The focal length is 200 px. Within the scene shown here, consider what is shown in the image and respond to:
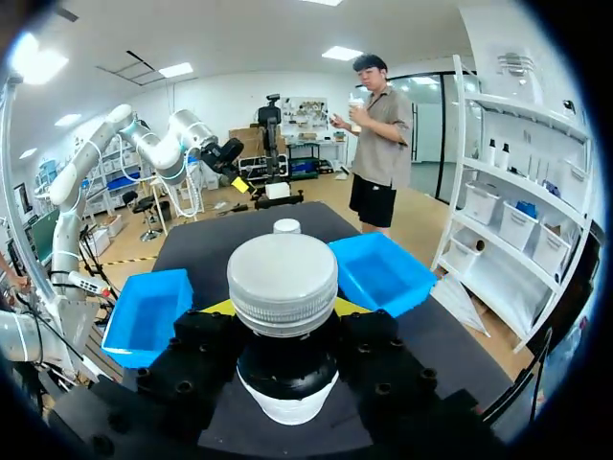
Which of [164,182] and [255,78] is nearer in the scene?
[164,182]

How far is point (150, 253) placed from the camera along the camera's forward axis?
1.878 meters

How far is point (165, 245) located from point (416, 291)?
0.756 meters

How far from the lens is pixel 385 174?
104.4 cm

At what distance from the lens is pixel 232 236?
0.675m

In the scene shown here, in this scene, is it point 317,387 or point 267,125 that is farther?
point 267,125

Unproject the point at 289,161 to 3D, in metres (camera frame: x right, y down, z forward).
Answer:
(-0.113, -1.342, 4.200)

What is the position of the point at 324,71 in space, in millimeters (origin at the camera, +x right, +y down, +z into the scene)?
(709, -3712, 3859)

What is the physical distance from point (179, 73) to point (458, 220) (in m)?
4.533

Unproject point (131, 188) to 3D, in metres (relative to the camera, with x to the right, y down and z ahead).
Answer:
(-3.477, -0.765, 3.234)

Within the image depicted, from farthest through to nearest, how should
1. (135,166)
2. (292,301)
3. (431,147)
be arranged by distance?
(135,166), (431,147), (292,301)

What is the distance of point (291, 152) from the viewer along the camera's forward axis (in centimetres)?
439.7

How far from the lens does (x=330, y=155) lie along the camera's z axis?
16.027 ft

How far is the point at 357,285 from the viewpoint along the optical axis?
356 millimetres

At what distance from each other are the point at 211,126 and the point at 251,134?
3.052ft

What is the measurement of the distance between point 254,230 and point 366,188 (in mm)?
783

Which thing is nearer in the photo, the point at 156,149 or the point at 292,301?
the point at 292,301

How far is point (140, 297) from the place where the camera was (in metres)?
0.369

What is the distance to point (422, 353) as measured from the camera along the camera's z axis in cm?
25.7

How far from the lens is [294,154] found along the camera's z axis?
14.570 ft

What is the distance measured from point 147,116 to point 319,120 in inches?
159.03

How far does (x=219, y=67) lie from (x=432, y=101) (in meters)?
4.068

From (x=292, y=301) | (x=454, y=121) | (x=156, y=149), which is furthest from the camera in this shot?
(x=454, y=121)
